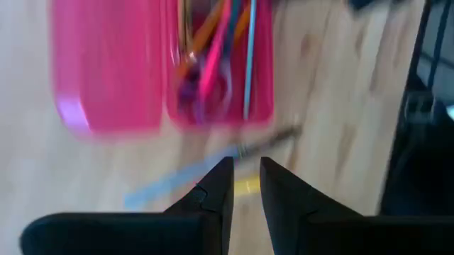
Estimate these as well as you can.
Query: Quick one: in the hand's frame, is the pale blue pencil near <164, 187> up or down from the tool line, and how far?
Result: Down 11.8 centimetres.
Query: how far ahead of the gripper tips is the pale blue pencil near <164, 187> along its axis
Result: 16.0 centimetres.
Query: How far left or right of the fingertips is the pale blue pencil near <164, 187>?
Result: Left 9.5 centimetres.
